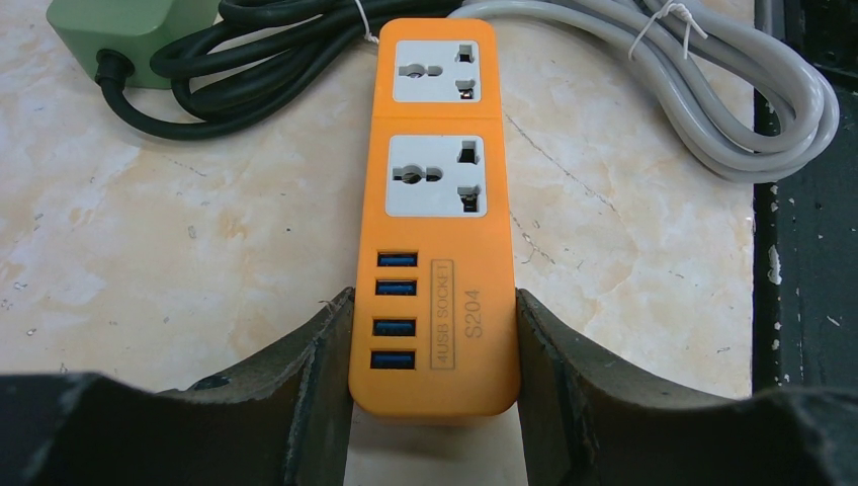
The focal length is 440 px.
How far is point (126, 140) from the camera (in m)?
0.184
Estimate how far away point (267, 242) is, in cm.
16.9
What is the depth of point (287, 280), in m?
0.163
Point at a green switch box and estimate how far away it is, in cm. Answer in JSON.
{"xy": [126, 25], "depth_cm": 17.4}
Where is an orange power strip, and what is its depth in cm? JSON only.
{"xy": [433, 367], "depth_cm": 12.2}
